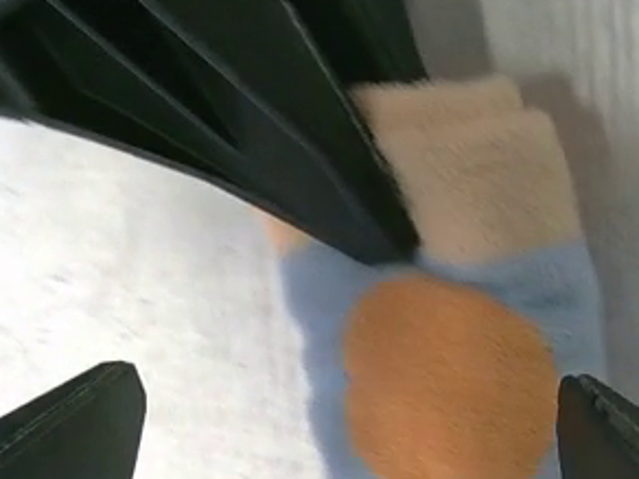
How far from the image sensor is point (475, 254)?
0.160 m

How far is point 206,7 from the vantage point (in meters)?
0.141

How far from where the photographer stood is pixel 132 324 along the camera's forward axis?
0.880ft

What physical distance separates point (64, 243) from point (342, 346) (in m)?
0.136

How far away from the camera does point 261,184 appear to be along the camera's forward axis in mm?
172

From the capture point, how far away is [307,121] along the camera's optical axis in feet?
0.503

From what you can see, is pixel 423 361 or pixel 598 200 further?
pixel 598 200

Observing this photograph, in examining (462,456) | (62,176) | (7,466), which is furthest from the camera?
(62,176)

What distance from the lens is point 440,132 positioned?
0.160m

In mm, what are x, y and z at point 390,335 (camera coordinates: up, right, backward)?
(-18, 14, -163)

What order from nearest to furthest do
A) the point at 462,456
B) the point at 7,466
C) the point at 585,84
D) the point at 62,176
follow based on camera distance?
the point at 7,466 < the point at 462,456 < the point at 585,84 < the point at 62,176

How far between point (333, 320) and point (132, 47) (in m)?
0.064

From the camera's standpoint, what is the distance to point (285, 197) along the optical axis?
0.560 feet

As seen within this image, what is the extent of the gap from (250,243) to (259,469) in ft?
0.226

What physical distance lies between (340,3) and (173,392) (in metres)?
0.145

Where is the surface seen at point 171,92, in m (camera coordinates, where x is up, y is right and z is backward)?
(0.027, -0.027, -0.163)

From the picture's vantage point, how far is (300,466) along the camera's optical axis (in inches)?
9.74

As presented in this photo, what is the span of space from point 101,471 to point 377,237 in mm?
65

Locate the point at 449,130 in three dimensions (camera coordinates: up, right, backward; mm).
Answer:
(20, 24, -160)

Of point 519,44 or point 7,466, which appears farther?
point 519,44

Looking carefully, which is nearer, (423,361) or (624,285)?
(423,361)

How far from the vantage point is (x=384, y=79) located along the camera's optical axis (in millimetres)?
168
